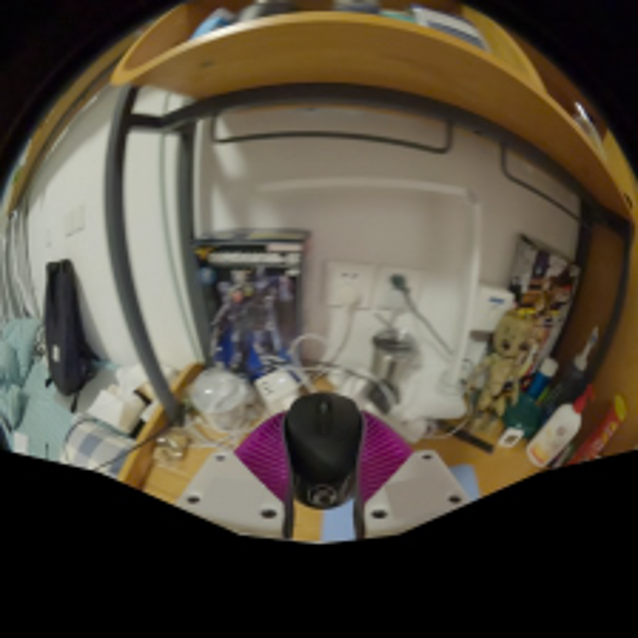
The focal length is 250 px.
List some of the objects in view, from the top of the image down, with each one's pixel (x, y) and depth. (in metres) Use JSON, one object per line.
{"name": "white power outlet", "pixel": [337, 274], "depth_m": 0.448}
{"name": "boxed robot figure", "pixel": [249, 277], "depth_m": 0.385}
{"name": "white power adapter", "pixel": [348, 294], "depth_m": 0.462}
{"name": "white power outlet", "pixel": [385, 297], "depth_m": 0.460}
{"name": "wooden figurine", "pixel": [514, 337], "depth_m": 0.344}
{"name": "white power adapter", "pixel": [277, 391], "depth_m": 0.424}
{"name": "clear plastic container", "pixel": [220, 397], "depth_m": 0.370}

